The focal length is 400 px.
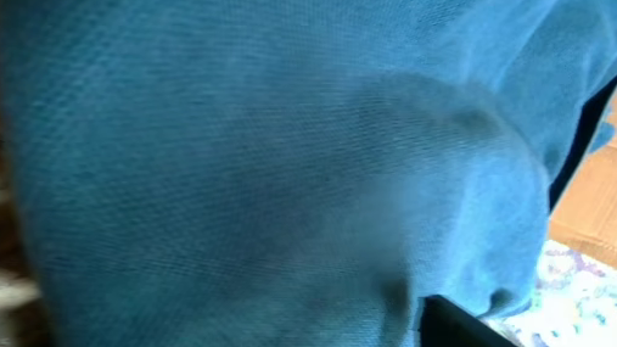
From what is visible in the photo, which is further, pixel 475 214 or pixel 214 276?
pixel 475 214

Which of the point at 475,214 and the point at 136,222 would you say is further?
the point at 475,214

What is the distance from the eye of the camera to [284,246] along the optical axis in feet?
0.282

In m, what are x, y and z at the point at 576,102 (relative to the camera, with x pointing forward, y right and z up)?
(0.181, 0.118, 0.031)

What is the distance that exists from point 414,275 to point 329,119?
5.2 cm

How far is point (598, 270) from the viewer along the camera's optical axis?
31.29 inches

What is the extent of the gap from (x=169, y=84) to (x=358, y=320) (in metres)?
0.071

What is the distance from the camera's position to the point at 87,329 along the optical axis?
67mm

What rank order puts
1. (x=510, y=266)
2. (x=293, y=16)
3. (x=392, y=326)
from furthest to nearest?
(x=510, y=266) → (x=392, y=326) → (x=293, y=16)

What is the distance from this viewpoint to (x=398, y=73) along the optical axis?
0.336 ft

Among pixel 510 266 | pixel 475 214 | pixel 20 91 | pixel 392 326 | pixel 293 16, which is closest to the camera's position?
pixel 20 91

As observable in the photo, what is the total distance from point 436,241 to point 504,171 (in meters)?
0.048

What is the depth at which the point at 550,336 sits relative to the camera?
0.894m

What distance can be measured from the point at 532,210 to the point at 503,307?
7.6 centimetres

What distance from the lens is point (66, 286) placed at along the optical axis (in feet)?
0.210

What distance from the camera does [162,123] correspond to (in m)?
0.063

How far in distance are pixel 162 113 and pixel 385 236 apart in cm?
6.4

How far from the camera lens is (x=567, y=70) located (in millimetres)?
171

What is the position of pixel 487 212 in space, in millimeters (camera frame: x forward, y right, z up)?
(149, 65, -14)

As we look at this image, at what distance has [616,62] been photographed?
20.1cm

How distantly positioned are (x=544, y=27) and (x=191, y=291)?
0.162 meters

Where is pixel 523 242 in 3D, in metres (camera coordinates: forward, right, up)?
(0.184, 0.097, -0.031)

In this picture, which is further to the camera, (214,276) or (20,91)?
(214,276)
